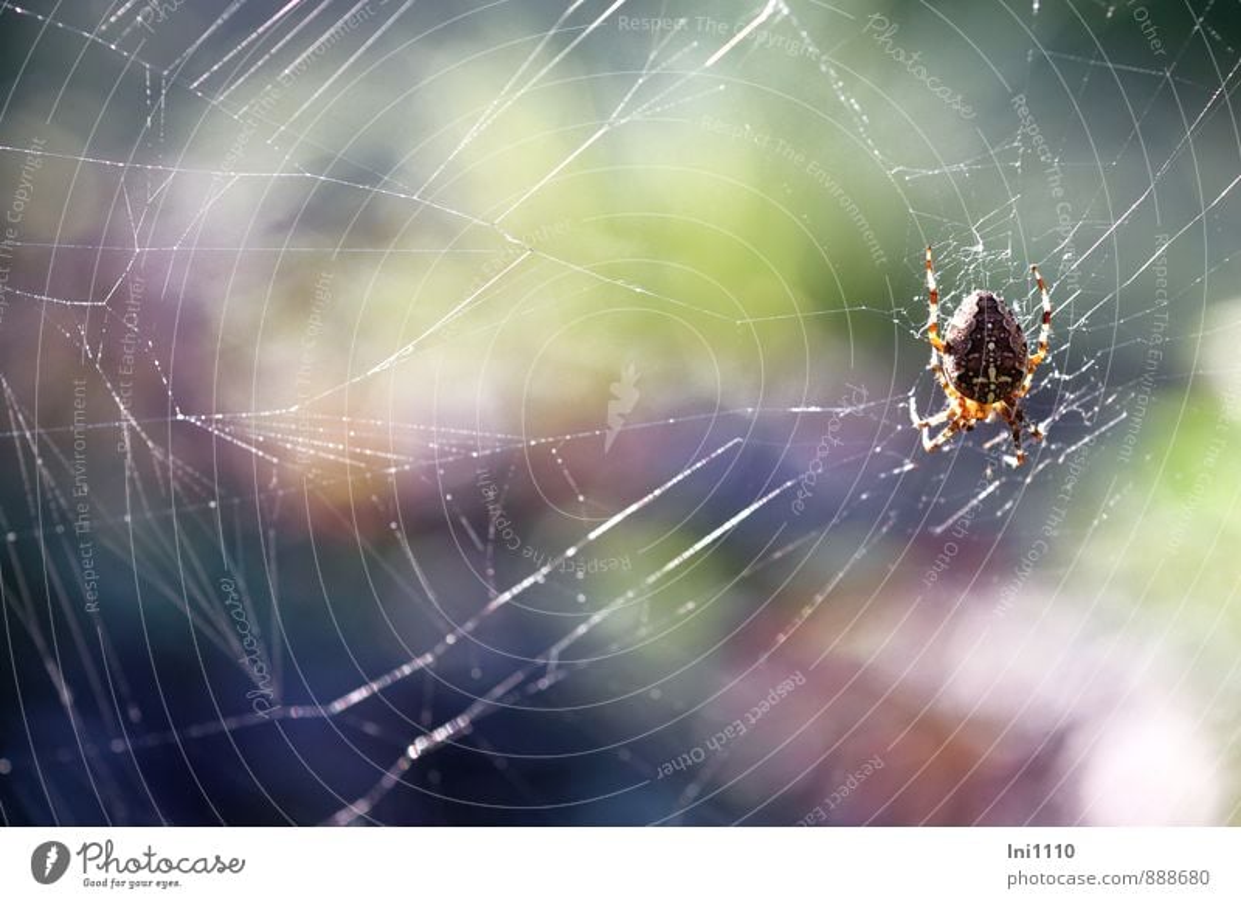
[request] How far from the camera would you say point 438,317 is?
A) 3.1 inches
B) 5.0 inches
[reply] B) 5.0 inches
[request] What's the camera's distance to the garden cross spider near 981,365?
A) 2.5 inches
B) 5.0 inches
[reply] B) 5.0 inches
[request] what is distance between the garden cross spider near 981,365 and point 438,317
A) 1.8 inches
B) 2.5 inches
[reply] B) 2.5 inches
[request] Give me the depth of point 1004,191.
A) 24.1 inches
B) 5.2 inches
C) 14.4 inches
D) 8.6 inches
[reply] B) 5.2 inches
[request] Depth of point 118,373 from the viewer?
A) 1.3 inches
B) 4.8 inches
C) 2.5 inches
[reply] B) 4.8 inches
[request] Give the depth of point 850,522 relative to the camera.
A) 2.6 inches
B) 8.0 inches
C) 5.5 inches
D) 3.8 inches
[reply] C) 5.5 inches
